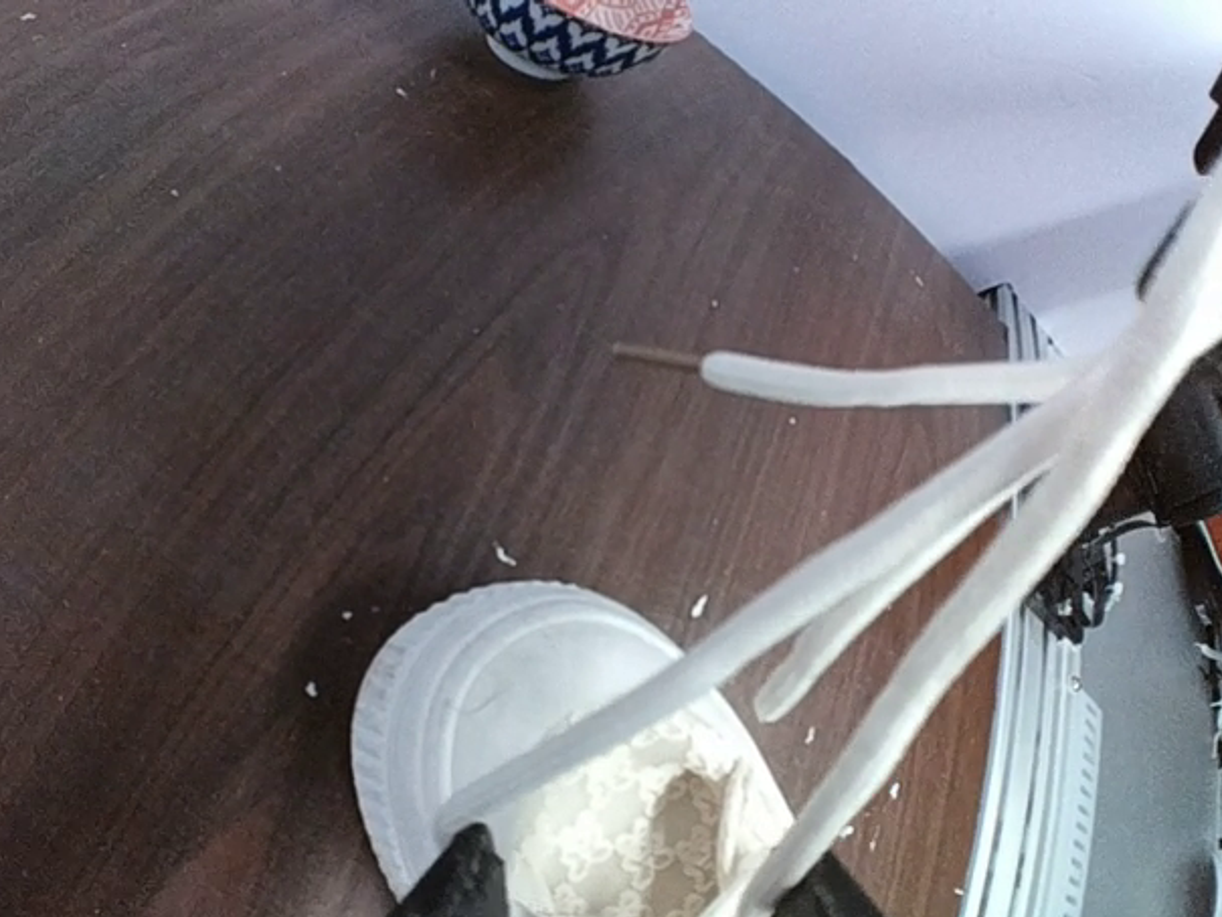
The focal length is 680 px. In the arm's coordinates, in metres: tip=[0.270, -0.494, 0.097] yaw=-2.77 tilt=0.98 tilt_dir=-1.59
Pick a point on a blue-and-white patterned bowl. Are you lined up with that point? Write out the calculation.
Blue-and-white patterned bowl: at (547, 45)
Going straight down, the gripper lands at: (536, 846)
Gap right in the picture ≈ -0.022 m
Gap up in the picture ≈ 0.279 m
Picture right, in the arm's axes = (cos(yaw), sin(yaw)) = (cos(-2.77), sin(-2.77)) = (-0.932, -0.363)
Picture up, in the arm's axes = (-sin(yaw), cos(yaw)) = (0.363, -0.932)
Move = gap right × picture right + gap up × picture up = -0.022 × (-0.932, -0.363) + 0.279 × (0.363, -0.932) = (0.122, -0.252) m
Target = tip + move = (0.270, -0.494) + (0.122, -0.252) = (0.392, -0.746) m
Distance to move = √(0.122² + (-0.252)²) = 0.280 m
Lined up (within 0.02 m)? 0.280 ≥ 0.02, so no
